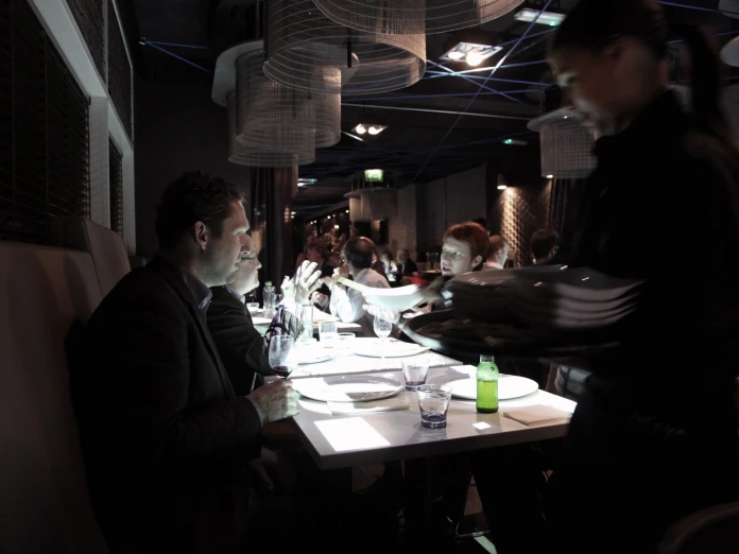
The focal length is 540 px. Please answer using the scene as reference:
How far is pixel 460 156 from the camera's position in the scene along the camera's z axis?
10.3m

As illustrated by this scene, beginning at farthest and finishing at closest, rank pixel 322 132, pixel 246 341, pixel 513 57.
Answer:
pixel 513 57 → pixel 322 132 → pixel 246 341

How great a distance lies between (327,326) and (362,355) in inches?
10.7

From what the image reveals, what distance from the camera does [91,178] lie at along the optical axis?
3414 mm

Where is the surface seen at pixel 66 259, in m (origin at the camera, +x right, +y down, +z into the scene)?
(-0.84, -0.05, 1.50)

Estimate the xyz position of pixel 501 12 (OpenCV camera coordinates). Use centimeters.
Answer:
(48, -96, 198)

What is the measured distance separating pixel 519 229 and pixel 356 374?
8.48 m

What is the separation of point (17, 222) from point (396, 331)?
2.43m

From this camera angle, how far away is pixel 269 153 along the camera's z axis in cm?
492

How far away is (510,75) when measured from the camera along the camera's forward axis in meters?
6.51

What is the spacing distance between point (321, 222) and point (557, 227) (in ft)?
46.7

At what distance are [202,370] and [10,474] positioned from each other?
1.90 feet

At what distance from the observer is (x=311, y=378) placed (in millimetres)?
2144

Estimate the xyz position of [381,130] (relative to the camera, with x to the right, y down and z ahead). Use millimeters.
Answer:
(174, -2101, 7796)

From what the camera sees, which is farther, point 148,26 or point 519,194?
point 519,194

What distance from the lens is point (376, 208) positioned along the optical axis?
11.3 meters

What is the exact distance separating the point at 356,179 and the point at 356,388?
10.8m

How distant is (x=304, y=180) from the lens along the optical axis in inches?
518

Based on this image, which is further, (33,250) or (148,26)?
(148,26)

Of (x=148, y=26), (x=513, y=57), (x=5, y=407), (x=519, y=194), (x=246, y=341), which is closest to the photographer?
(x=5, y=407)

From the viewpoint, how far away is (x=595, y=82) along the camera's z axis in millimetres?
1023

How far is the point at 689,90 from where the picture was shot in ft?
3.28

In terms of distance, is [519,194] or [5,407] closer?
[5,407]
